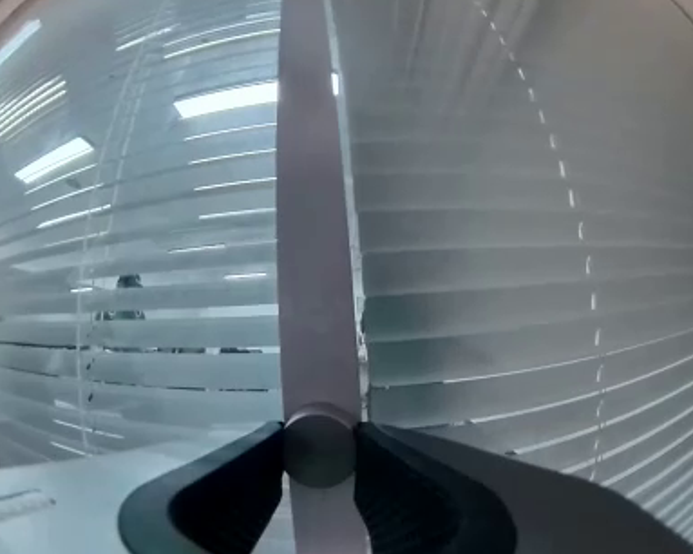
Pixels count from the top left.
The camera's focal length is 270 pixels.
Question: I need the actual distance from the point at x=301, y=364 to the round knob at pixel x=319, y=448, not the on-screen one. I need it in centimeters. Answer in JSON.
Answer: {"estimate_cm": 3.4}

